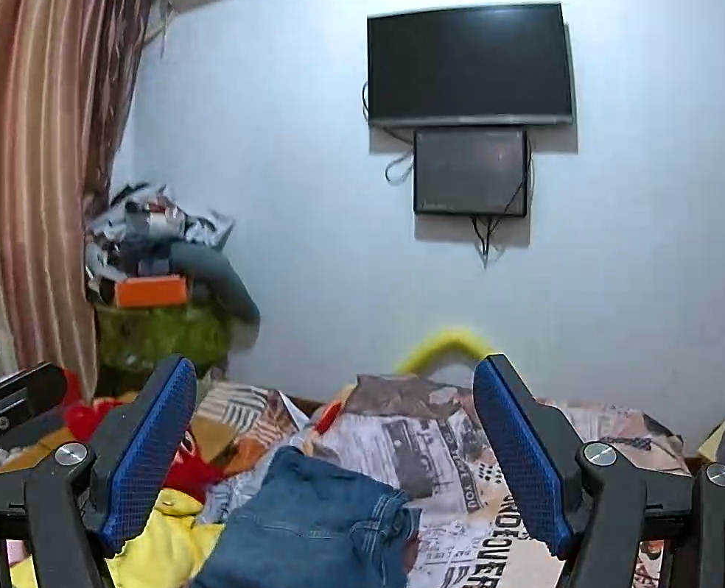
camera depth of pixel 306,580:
43.4cm
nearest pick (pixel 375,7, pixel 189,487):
pixel 189,487
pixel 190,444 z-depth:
81.2cm
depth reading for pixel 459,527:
66.0cm
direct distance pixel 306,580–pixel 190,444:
46.6cm
